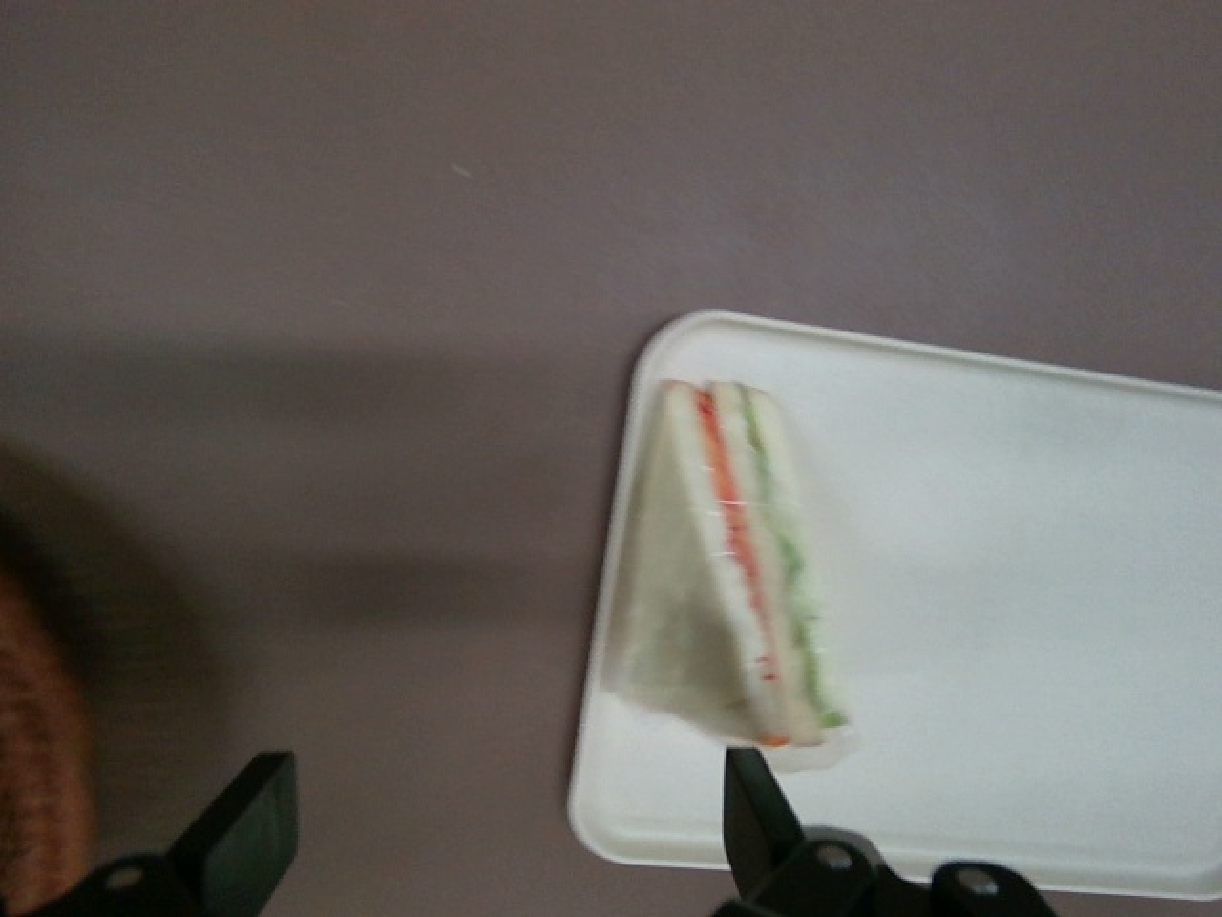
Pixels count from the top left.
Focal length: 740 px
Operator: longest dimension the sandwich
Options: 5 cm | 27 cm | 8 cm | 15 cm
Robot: 15 cm
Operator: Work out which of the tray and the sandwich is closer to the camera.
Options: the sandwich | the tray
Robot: the sandwich
